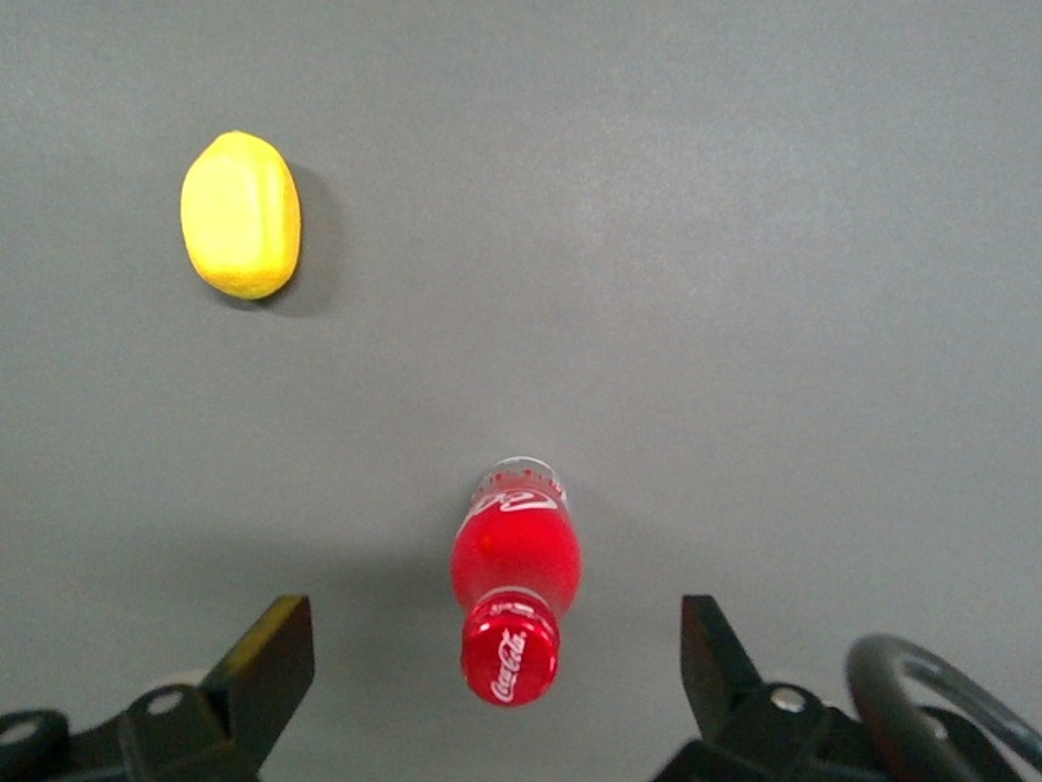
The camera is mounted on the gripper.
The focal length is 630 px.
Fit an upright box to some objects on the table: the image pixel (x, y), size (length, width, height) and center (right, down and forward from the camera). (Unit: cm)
- red Coca-Cola bottle: [516, 566]; [4.4, 3.7, 18.6]; [-0.2, 5.8, 25.5] cm
- yellow lemon: [241, 219]; [7.8, 5.1, 4.1]; [-13.6, -8.6, 31.8] cm

